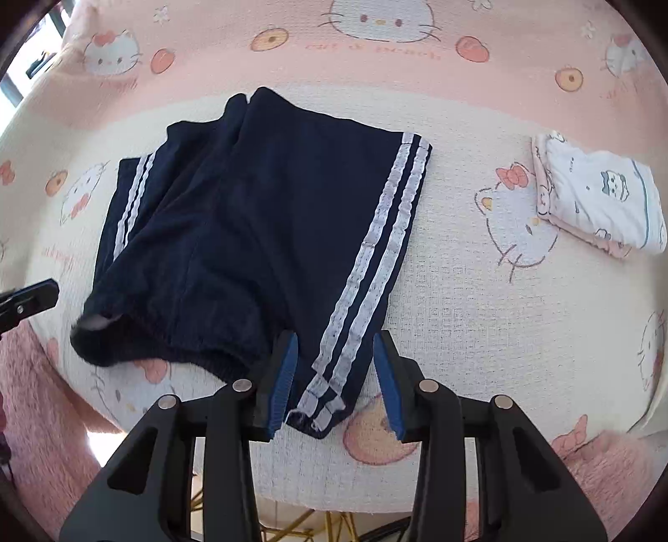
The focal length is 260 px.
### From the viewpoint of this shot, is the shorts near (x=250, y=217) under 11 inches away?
yep

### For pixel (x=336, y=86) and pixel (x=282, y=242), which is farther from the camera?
Pixel (x=336, y=86), by depth.

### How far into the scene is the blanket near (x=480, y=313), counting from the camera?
Roughly 7.6 inches.

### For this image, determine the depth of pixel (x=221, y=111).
Around 10.7 inches.

